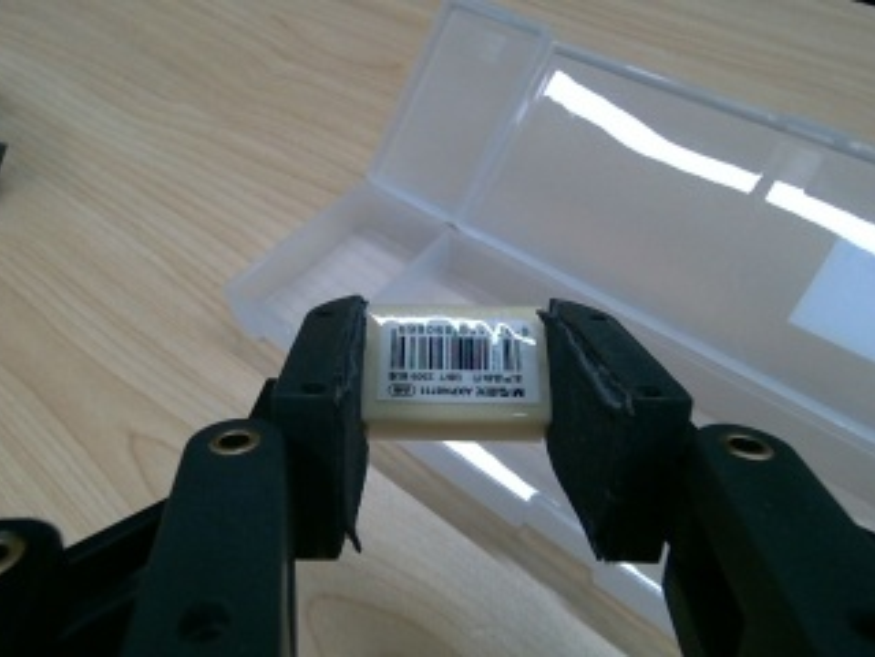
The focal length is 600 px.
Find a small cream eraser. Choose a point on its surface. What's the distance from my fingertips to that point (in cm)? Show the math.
Where the fingertips would meet: at (453, 362), depth ~ 11.2 cm
Small cream eraser: at (452, 357), depth ~ 9.8 cm
Forward = object depth - fingertip depth = 9.8 - 11.2 = -1.4 cm
Right of the fingertips ~ -0.1 cm
Down from the fingertips ~ -0.2 cm
Straight-line distance = sqrt(forward**2 + right**2 + down**2) = sqrt((-1.4)**2 + (-0.1)**2 + (-0.2)**2) = 1.4 cm
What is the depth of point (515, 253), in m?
0.204
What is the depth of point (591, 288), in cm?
19.6
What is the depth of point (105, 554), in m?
0.064
